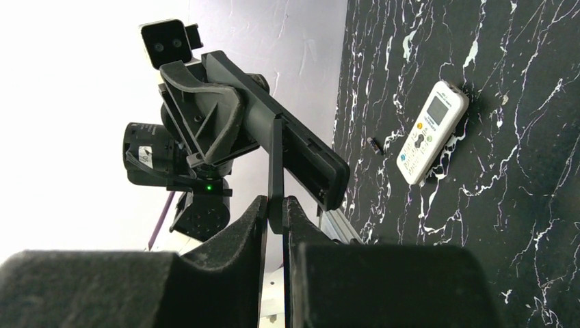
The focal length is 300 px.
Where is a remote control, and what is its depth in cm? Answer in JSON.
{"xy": [444, 109], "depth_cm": 32.5}
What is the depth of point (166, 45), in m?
0.29
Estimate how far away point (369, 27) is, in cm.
53.7
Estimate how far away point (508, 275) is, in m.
0.28
